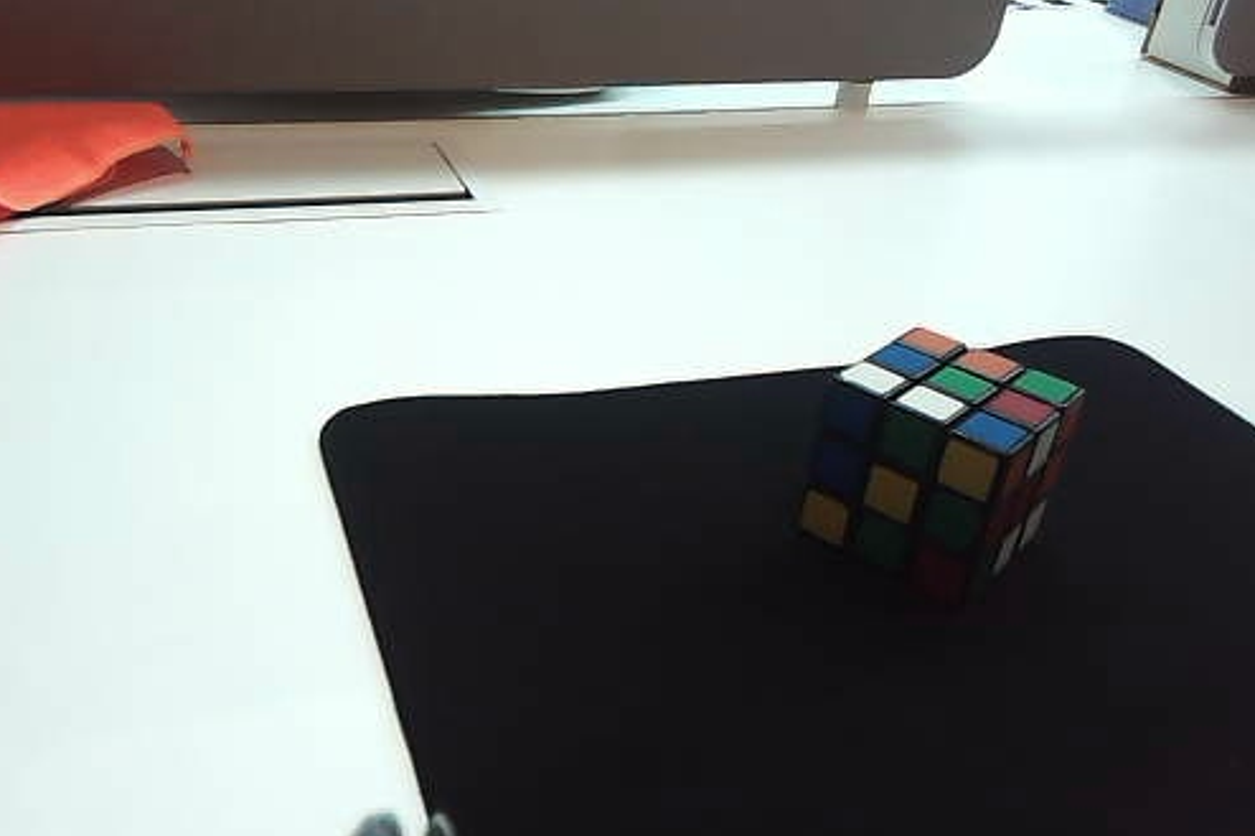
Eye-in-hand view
Could you tell me the width of the cube at (941,445)? Reply in plain English.
Answer:
Just about 7.9 centimetres.
Depth reading at the cube at (941,445)? Reply in plain English.
Answer:
Looks like 33.4 centimetres.
